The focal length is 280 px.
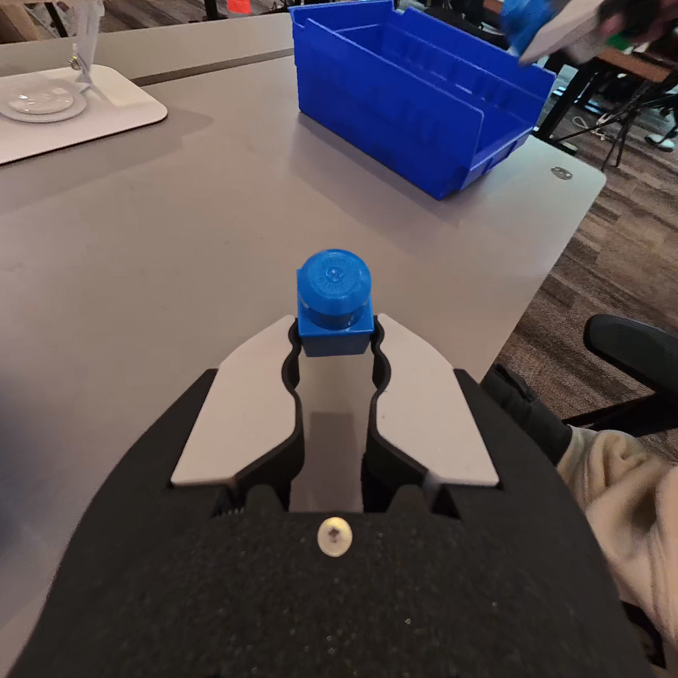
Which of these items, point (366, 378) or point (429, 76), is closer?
point (366, 378)

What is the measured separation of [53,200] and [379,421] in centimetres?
37.9

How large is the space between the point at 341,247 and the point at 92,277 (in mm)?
223

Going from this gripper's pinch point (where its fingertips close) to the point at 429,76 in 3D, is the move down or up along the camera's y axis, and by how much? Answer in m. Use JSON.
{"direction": "up", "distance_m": 0.407}

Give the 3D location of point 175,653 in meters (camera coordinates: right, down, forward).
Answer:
(-0.022, 0.042, 0.038)

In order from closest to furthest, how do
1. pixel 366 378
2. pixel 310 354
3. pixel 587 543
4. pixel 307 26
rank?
pixel 587 543 < pixel 310 354 < pixel 366 378 < pixel 307 26

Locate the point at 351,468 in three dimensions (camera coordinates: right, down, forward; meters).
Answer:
(0.009, 0.089, 0.196)

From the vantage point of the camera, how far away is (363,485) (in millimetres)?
192

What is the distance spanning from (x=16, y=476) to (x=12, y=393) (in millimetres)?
56

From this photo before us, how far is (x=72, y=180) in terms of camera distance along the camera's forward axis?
0.948ft

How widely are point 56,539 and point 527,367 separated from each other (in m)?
1.356

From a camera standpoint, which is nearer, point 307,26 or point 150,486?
point 150,486

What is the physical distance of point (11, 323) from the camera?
8.23 inches

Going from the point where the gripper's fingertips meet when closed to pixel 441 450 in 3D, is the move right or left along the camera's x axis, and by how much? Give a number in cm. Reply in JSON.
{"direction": "right", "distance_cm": 2.6}

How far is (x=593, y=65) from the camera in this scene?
1.185 m

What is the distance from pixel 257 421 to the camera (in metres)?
0.075

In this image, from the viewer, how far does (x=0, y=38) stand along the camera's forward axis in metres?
0.914

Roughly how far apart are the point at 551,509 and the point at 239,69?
0.662m

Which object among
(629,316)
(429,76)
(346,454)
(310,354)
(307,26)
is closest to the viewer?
(310,354)

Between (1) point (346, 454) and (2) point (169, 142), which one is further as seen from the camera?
(2) point (169, 142)

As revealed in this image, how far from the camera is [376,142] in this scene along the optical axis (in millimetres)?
374

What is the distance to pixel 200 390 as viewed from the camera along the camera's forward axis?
0.084 metres

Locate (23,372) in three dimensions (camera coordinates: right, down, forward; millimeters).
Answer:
(-216, 23, 194)

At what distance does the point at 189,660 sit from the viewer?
0.122 feet

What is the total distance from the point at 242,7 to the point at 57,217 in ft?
5.744

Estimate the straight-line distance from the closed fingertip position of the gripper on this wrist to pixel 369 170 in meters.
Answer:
0.321

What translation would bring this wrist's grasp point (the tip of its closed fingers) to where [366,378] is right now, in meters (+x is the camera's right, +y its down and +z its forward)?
(0.023, 0.042, 0.088)
